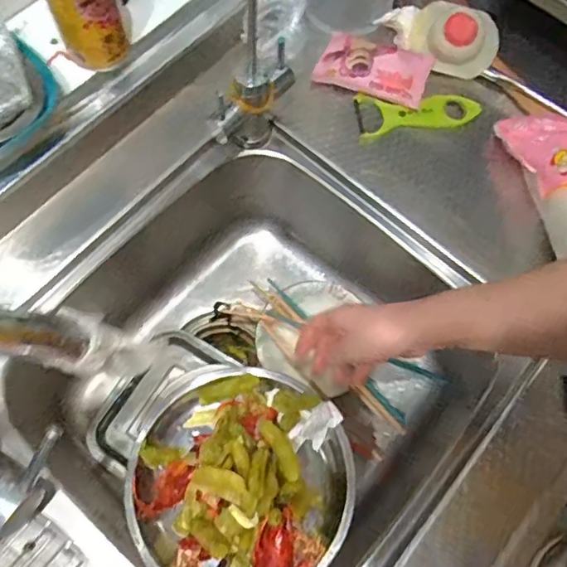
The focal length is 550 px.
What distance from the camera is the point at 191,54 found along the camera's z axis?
1.991ft

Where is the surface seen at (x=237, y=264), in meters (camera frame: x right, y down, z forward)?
(-0.065, -0.027, 0.777)

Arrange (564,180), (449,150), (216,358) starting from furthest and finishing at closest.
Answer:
(216,358) > (449,150) > (564,180)

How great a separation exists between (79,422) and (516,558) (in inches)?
19.29

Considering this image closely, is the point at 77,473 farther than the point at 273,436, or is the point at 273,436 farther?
the point at 77,473

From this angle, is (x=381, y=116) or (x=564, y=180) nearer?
(x=564, y=180)

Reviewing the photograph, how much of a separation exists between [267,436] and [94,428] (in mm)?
349

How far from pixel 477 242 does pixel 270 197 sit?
11.40 inches

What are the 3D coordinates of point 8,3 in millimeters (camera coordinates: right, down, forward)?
(-307, -312, 609)

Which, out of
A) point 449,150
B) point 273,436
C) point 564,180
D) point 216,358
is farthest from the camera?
point 216,358

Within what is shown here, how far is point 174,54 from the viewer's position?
1.943ft

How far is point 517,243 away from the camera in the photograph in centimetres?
57.6

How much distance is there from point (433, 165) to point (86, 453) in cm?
52.5

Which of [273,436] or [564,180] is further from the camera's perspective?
[564,180]

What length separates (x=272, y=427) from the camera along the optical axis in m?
0.403

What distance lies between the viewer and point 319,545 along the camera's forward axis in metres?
0.388

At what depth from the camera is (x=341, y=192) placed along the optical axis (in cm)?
61.7

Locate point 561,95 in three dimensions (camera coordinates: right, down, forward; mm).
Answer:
(381, -257, 749)

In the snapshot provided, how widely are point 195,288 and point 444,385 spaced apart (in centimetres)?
35.6

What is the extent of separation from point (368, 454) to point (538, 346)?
1.004 ft

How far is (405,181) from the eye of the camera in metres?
0.612

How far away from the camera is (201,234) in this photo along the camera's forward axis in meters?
0.784

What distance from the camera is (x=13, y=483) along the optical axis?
0.438 m
